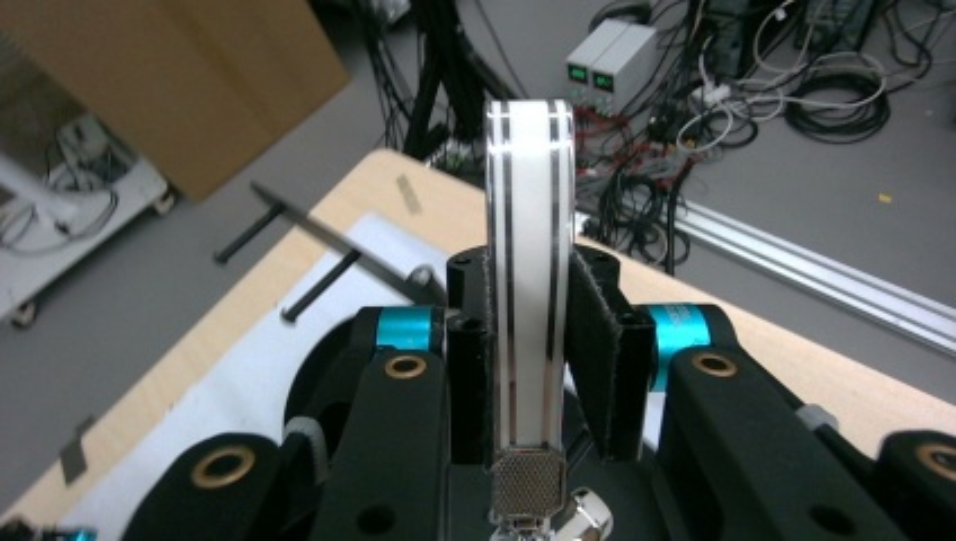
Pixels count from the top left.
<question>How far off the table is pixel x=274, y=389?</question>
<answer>roughly 18 mm</answer>
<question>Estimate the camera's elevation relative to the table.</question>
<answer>roughly 364 mm</answer>
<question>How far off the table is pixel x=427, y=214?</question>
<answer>roughly 0 mm</answer>
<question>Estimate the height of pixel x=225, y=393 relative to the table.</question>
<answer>roughly 17 mm</answer>
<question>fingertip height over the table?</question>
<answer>roughly 268 mm</answer>
